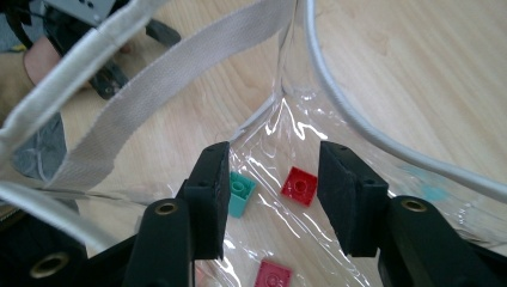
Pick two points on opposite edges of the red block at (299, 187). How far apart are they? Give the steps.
True size ≈ 3.0 cm
Edge pixels: (294, 199), (307, 172)
Size in pixels = √((307 − 294)² + (199 − 172)²) = 30 px
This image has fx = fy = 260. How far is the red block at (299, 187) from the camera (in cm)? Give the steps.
Distance from the camera = focal length × true size / size in pixels = 260 × 3.0 / 30 = 26.0 cm
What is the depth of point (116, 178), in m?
0.31
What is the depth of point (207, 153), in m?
0.10
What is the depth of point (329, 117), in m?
0.30
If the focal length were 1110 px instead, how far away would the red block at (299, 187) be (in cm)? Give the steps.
Distance from the camera = focal length × true size / size in pixels = 1110 × 3.0 / 30 = 111.0 cm
